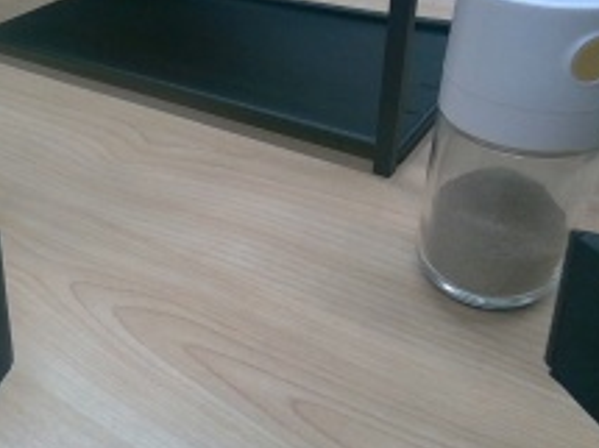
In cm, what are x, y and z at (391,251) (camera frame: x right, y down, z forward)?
(4.1, 1.3, 28.8)

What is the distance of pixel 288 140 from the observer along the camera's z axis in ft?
1.21

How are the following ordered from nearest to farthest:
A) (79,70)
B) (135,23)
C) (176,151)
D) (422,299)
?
(422,299), (176,151), (79,70), (135,23)

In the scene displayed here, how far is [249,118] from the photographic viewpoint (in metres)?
0.39

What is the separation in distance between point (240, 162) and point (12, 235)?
0.430 feet

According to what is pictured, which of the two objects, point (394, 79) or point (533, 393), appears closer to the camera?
point (533, 393)

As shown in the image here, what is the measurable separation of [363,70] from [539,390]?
269 mm

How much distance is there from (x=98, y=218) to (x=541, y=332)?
0.21 meters

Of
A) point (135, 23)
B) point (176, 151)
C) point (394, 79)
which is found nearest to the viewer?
point (394, 79)

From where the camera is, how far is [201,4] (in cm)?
55.8

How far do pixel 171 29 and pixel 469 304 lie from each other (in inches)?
14.28

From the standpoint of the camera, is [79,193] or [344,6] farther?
[344,6]

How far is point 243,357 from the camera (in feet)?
0.77

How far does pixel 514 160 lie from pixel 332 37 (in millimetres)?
305

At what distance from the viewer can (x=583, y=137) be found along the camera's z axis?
0.677ft

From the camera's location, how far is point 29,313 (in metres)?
0.25

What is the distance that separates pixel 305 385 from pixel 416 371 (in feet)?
0.14

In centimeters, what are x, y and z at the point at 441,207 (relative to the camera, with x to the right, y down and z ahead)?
(5.4, -0.7, 24.5)

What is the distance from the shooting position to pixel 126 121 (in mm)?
391

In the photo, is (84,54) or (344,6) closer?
(84,54)

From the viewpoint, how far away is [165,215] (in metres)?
0.31

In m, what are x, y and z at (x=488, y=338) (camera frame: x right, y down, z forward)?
(0.073, 0.045, 0.249)

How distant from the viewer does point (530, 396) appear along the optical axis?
0.747 ft
